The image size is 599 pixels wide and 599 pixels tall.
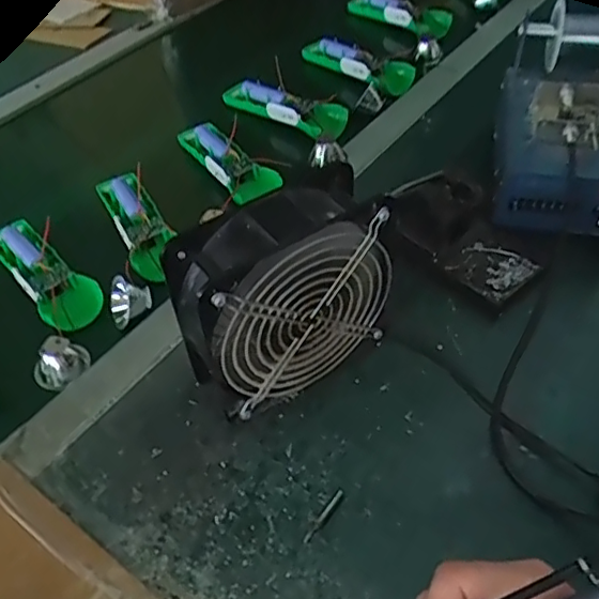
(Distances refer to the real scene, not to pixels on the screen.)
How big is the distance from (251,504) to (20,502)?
0.490 ft

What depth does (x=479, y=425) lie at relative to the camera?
44.8 centimetres

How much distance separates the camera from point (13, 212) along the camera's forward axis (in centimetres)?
55.8

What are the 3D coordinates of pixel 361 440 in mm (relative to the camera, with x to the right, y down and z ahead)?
(43, 98, 444)

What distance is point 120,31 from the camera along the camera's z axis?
2.363 ft

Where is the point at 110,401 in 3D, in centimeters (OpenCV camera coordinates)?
(-13.8, 7.5, 46.7)

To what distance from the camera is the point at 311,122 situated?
0.591 m

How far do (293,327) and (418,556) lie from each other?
16.0 cm

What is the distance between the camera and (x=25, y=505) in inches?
16.24

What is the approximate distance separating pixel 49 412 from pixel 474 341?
31.7 cm

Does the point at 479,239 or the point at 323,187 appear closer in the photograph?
the point at 323,187

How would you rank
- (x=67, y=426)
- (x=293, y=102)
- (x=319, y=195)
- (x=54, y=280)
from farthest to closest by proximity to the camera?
(x=293, y=102) → (x=54, y=280) → (x=67, y=426) → (x=319, y=195)

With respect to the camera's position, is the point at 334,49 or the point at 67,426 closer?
the point at 67,426

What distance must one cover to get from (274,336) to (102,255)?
0.204 m

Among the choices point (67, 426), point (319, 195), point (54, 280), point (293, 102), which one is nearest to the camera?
point (319, 195)

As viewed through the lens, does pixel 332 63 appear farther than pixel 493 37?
Yes

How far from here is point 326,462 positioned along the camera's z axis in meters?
0.436

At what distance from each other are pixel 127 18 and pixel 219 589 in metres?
0.627

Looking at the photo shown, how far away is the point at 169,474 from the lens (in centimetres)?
43.3

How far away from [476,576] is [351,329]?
200 mm

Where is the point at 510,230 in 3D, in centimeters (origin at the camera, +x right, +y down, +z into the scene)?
(17.4, -5.7, 52.6)

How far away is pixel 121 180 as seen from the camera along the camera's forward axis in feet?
1.896

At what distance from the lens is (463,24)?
588 mm
